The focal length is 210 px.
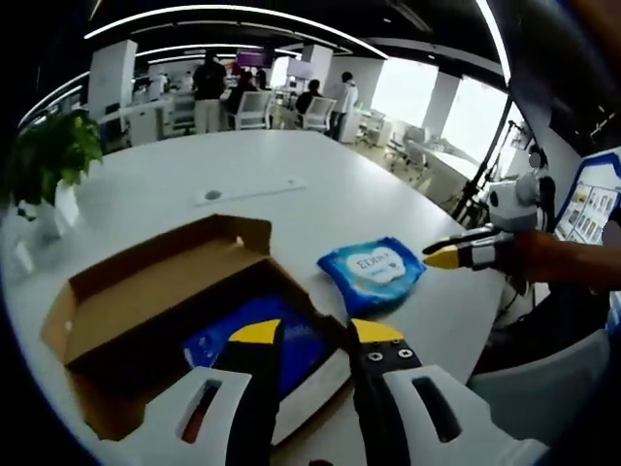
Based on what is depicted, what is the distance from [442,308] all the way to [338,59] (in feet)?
24.031

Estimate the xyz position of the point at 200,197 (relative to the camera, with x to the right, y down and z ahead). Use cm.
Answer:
(-27.0, -8.0, 41.5)

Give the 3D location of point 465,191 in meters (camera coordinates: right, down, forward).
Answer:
(0.683, -0.188, 0.760)

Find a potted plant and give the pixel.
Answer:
[49,160]

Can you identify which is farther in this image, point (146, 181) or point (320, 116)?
point (320, 116)

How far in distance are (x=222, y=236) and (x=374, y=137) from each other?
460.8 cm

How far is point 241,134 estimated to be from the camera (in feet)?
2.737

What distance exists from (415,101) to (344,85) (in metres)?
2.291

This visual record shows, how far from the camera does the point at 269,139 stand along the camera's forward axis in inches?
32.62

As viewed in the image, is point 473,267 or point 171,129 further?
point 171,129

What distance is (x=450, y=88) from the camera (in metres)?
3.092

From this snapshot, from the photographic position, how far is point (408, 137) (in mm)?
3655

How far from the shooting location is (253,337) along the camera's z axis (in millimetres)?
87

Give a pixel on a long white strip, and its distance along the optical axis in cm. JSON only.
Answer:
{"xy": [248, 189], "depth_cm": 47.9}

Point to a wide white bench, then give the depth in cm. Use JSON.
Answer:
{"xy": [320, 199], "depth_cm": 51.0}

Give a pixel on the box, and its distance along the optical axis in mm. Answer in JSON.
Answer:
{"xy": [165, 311], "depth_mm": 139}

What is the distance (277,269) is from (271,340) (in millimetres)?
125

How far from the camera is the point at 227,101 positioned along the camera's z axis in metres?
2.127

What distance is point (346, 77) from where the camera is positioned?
9.252 feet

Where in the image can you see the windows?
(475, 112)

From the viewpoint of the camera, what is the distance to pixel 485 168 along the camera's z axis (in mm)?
659

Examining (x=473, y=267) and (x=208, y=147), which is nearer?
(x=473, y=267)
